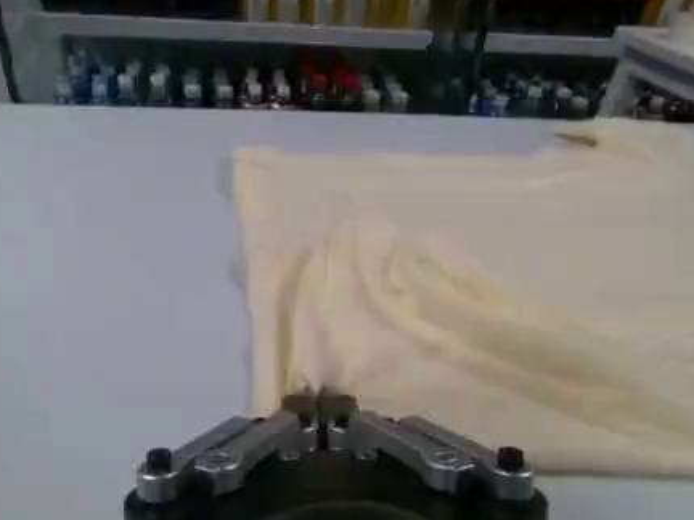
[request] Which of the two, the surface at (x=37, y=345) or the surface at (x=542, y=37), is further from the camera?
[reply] In terms of distance to the camera, between the surface at (x=37, y=345) and the surface at (x=542, y=37) the larger belongs to the surface at (x=542, y=37).
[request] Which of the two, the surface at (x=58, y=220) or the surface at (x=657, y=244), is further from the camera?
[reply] In terms of distance to the camera, between the surface at (x=58, y=220) and the surface at (x=657, y=244) the larger belongs to the surface at (x=657, y=244).
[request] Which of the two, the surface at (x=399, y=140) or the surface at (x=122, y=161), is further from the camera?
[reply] In terms of distance to the camera, between the surface at (x=399, y=140) and the surface at (x=122, y=161) the larger belongs to the surface at (x=399, y=140).
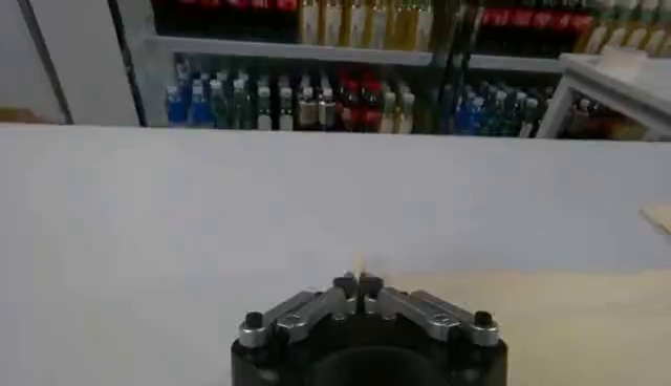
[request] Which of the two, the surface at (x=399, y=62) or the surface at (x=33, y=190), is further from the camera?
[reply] In terms of distance to the camera, between the surface at (x=399, y=62) and the surface at (x=33, y=190) the larger belongs to the surface at (x=399, y=62).
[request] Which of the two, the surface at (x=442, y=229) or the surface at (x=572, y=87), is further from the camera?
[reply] In terms of distance to the camera, between the surface at (x=442, y=229) and the surface at (x=572, y=87) the larger belongs to the surface at (x=572, y=87).
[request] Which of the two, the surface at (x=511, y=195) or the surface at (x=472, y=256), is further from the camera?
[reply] In terms of distance to the camera, between the surface at (x=511, y=195) and the surface at (x=472, y=256) the larger belongs to the surface at (x=511, y=195).
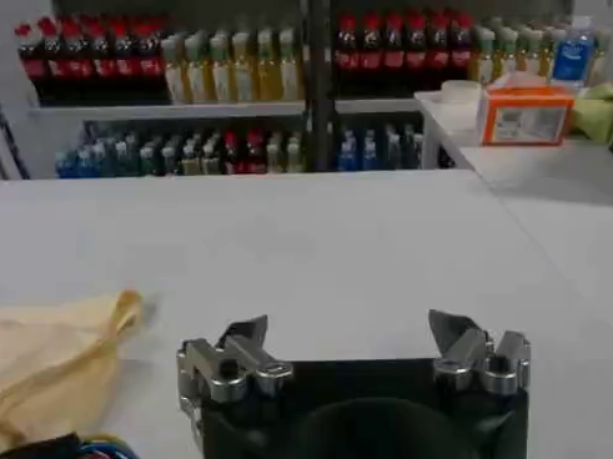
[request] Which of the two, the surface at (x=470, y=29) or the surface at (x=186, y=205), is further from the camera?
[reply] In terms of distance to the camera, between the surface at (x=470, y=29) and the surface at (x=186, y=205) the larger belongs to the surface at (x=470, y=29).
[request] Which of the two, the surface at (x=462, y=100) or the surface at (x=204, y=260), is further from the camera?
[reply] In terms of distance to the camera, between the surface at (x=462, y=100) and the surface at (x=204, y=260) the larger belongs to the surface at (x=462, y=100).
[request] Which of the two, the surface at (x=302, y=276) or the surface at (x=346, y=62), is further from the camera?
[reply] In terms of distance to the camera, between the surface at (x=302, y=276) and the surface at (x=346, y=62) the larger belongs to the surface at (x=346, y=62).
